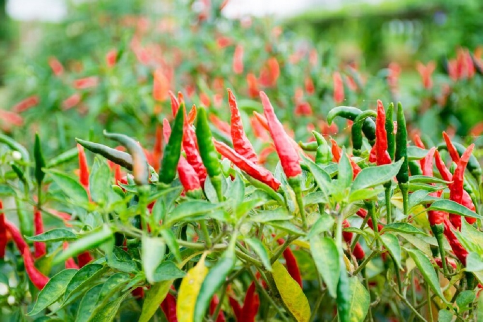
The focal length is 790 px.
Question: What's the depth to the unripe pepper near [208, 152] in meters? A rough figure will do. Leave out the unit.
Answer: 0.53

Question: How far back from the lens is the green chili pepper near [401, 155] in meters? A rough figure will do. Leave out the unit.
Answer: 0.56

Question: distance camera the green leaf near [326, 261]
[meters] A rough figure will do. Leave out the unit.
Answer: 0.50

